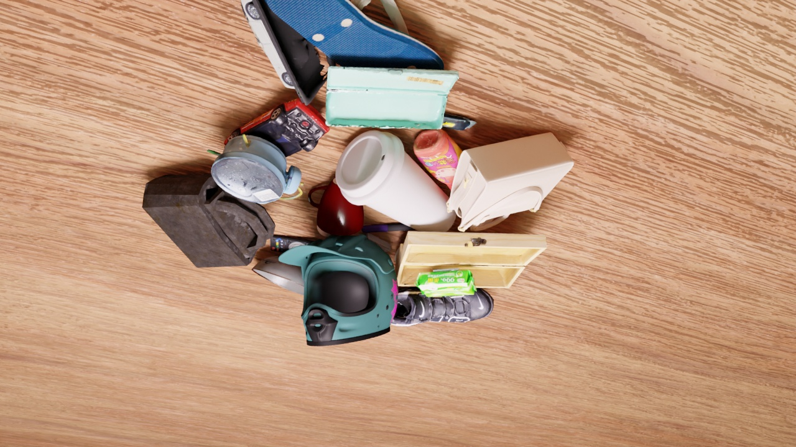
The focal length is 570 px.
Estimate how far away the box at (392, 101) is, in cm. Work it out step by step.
Edges: (325, 96), (447, 100)
True span across the view ≈ 18.1 cm
Apparent span = sqrt((447 - 325)^2 + (100 - 96)^2) = 122 px
Depth = focal length * true span / apparent span = 570 * 18.1 / 122 = 84.6 cm
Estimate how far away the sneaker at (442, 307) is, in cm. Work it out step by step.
Edges: (396, 308), (493, 305)
True span across the view ≈ 20.6 cm
Apparent span = sqrt((493 - 396)^2 + (308 - 305)^2) = 97 px
Depth = focal length * true span / apparent span = 570 * 20.6 / 97 = 121.1 cm
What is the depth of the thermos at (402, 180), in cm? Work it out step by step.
Edges: (335, 168), (455, 217)
True span across the view ≈ 22.5 cm
Apparent span = sqrt((455 - 335)^2 + (217 - 168)^2) = 130 px
Depth = focal length * true span / apparent span = 570 * 22.5 / 130 = 98.7 cm
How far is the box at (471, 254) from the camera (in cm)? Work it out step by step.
Edges: (398, 248), (543, 251)
True span across the view ≈ 28.1 cm
Apparent span = sqrt((543 - 398)^2 + (251 - 248)^2) = 145 px
Depth = focal length * true span / apparent span = 570 * 28.1 / 145 = 110.5 cm
